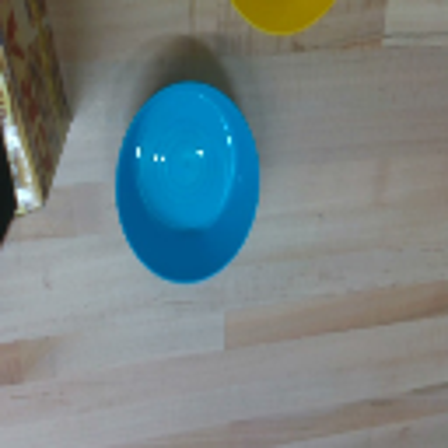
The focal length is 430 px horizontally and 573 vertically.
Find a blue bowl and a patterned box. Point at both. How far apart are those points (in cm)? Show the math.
Blue bowl: pixel (187, 183), depth ≈ 40.7 cm
Patterned box: pixel (33, 96), depth ≈ 27.6 cm
Difference across the image ≈ 9.2 cm
Depth difference = 40.7 − 27.6 = 13.1 cm
Distance = √(difference across the image² + depth difference²) = √(9.2² + 13.1²) = 16.0 cm
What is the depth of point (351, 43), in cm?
40.0
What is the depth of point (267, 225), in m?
0.439
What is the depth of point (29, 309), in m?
0.417
